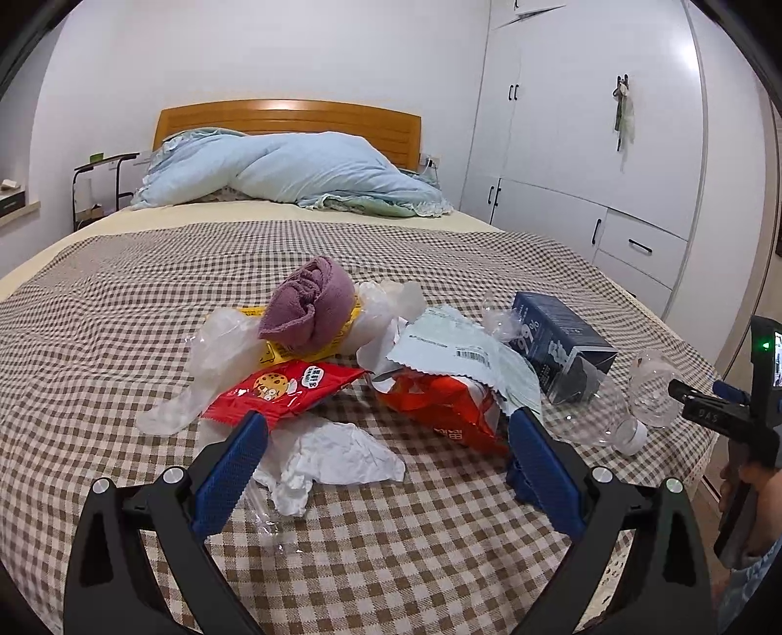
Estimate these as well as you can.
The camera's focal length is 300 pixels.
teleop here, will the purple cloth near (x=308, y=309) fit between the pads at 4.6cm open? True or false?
false
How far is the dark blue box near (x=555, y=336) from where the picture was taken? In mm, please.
259mm
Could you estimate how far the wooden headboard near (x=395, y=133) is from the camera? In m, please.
1.71m
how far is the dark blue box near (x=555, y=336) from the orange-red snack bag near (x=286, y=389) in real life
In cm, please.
24cm
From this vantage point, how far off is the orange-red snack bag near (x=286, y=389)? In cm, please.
17cm
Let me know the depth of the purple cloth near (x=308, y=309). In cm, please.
21cm
